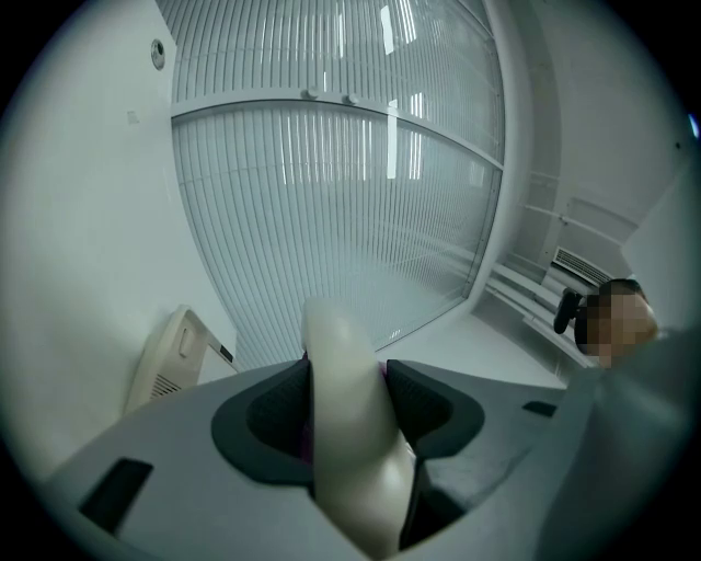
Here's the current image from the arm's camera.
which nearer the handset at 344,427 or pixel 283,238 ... the handset at 344,427
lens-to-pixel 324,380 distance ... 8.0 centimeters
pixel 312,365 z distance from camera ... 8.7 centimeters
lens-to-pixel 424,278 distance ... 88.5 centimeters
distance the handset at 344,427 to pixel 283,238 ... 47.4 centimeters
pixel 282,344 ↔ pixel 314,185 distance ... 59.8 centimeters
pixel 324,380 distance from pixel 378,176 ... 58.1 centimeters
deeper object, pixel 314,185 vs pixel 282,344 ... pixel 282,344
